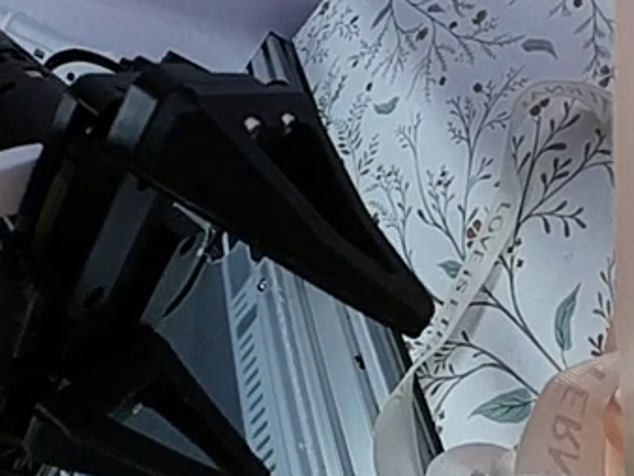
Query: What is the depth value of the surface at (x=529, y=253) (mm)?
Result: Around 281 millimeters.
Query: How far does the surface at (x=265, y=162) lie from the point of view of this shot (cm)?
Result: Around 14.1 centimeters.
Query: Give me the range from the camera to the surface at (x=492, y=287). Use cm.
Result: Around 29.3 centimeters.
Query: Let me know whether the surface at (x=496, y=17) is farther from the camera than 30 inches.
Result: Nope.
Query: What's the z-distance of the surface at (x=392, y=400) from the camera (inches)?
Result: Around 12.5 inches.
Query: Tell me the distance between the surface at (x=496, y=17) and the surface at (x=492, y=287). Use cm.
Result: Around 18.0 centimeters.
